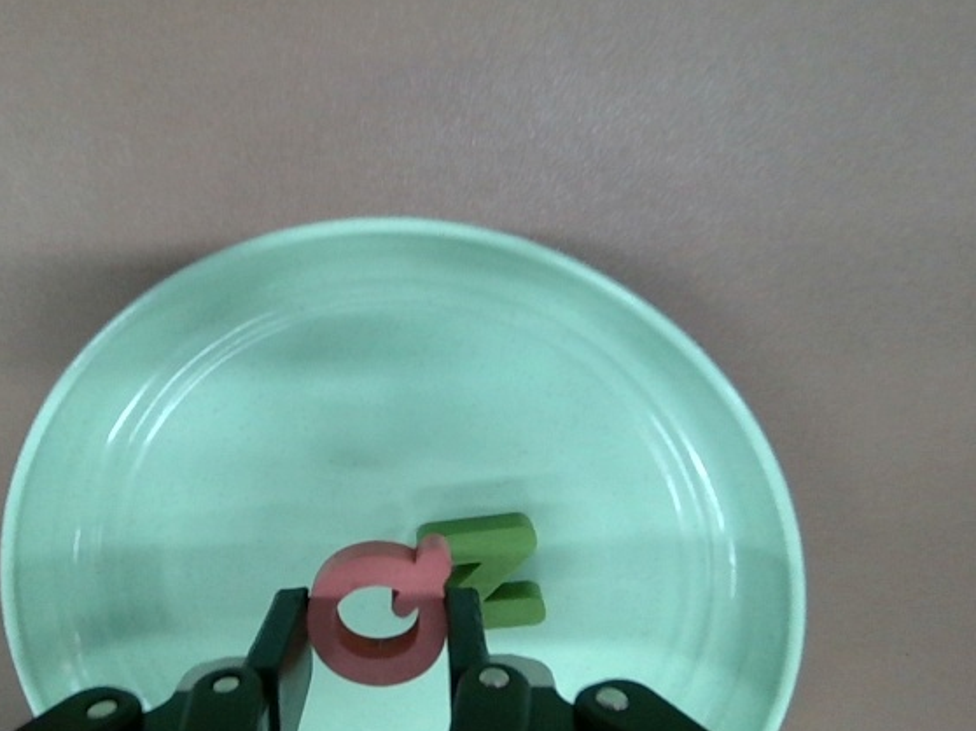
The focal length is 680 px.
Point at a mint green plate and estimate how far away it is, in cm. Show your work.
Pixel: (333, 385)
Endpoints: (22, 450), (790, 504)
Span in pixels = √((790 − 22)² + (504 − 450)²) = 770 px
Real span ≈ 17.8 cm
Depth = focal length × real span ÷ span in pixels = 680 × 17.8 ÷ 770 = 15.7 cm
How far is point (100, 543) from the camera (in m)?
0.183
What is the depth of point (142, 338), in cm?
15.9
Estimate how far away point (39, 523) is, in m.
0.169
